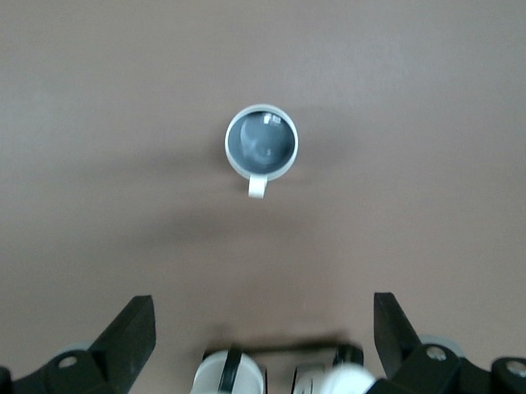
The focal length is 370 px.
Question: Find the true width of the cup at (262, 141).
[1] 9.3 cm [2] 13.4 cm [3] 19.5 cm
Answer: 1

